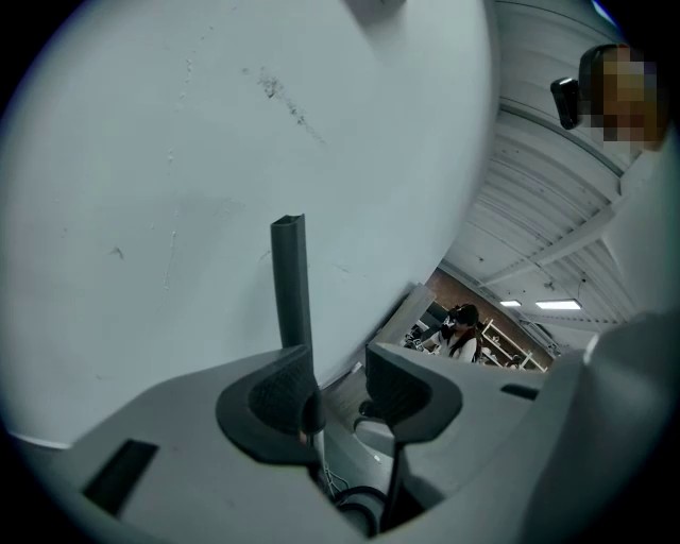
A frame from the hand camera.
The spot at pixel (441,294) vs the spot at pixel (191,241): is the first one nearer the camera? Format: JSON
=> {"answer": false}
how far is it the spot at pixel (441,294) to the spot at pixel (193,264)
In m, please. Format: JSON
=> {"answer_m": 6.432}
Taking the spot at pixel (193,264) as the reference, how far behind it is the spot at pixel (353,171) in depth (m)? Format: JSON
=> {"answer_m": 0.079}
Any idea how far the spot at pixel (191,241) is from the spot at pixel (386,397) (m)? Format: JSON
=> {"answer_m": 0.208}
Give me the range from the camera to the spot at pixel (386,397). In m, please. Format: JSON
=> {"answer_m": 0.081}
Which is closer: the spot at pixel (436,313), the spot at pixel (236,308)? Format: JSON
=> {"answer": "spot at pixel (236,308)"}
what's the real distance the spot at pixel (236,308) to the spot at pixel (353,171)
In m, please. Format: JSON
=> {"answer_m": 0.262}
